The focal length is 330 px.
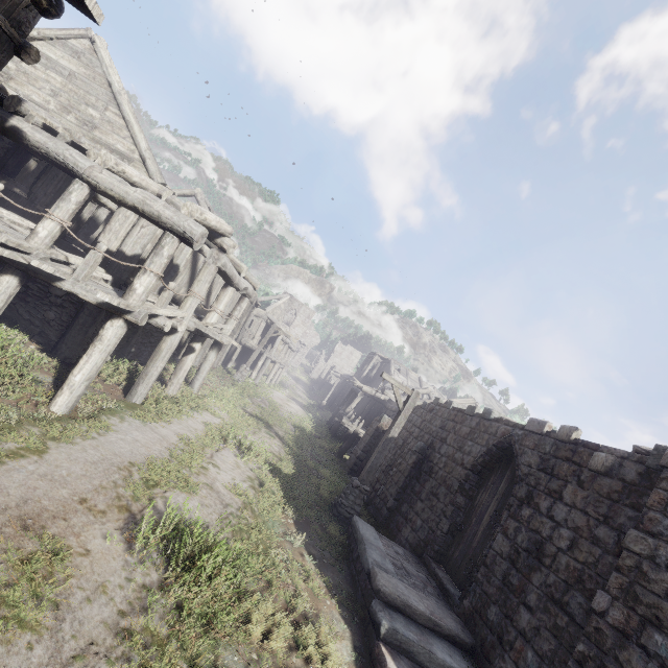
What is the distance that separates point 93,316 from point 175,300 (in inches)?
164

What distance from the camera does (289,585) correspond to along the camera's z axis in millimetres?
6137

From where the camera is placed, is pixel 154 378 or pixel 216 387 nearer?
pixel 154 378

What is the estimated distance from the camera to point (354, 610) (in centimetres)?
668

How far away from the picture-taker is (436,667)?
19.1 feet

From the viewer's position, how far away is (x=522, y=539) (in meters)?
7.18

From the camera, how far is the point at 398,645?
574cm

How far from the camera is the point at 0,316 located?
896 cm

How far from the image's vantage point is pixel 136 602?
3.95m

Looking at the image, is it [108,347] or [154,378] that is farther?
[154,378]

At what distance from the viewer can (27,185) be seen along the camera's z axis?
9.55m

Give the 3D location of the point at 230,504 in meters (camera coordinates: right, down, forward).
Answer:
(-2.17, 3.56, 6.97)

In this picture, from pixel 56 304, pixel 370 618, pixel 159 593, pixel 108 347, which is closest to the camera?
pixel 159 593

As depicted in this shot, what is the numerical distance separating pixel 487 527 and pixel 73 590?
8662 millimetres

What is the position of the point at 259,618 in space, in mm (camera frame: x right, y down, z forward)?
(-1101, 4195, 4926)

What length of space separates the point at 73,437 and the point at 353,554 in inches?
266

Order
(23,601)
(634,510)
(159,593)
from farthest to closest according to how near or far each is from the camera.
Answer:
(634,510)
(159,593)
(23,601)

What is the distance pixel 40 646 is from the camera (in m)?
3.06

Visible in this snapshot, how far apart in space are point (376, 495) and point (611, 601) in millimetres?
9829

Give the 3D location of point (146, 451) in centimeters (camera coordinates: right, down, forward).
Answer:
(-390, 244, 695)

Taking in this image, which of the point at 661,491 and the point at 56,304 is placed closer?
the point at 661,491

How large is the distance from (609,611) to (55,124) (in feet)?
46.6

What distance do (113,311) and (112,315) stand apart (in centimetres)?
11
